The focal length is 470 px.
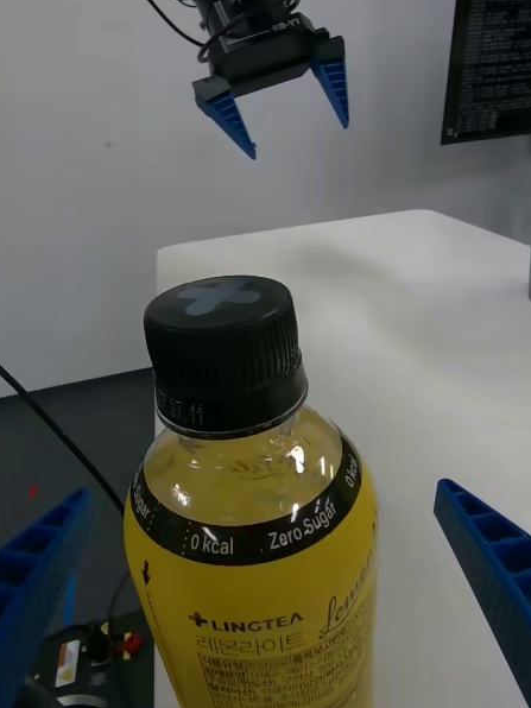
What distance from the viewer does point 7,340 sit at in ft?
5.753

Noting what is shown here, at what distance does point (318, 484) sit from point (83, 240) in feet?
5.811

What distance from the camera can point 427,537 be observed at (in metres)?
0.277

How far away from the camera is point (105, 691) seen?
2.304ft

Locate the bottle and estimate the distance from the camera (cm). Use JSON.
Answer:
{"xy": [253, 538], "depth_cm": 8.9}

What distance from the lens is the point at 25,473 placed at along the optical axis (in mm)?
1491

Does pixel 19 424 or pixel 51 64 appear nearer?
pixel 51 64

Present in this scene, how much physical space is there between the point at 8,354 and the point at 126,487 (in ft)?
2.570

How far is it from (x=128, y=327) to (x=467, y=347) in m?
1.584

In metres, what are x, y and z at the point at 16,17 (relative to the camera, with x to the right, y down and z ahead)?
(-0.728, -0.983, 1.372)

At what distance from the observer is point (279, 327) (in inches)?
3.34

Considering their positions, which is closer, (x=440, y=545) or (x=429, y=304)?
(x=440, y=545)

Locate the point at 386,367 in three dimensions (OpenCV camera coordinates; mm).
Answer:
(119, 14, 460)

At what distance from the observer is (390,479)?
322 mm

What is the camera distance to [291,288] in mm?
679

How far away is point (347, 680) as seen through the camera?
0.111 m

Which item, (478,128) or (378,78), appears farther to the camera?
(378,78)

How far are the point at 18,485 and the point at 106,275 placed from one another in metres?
0.791
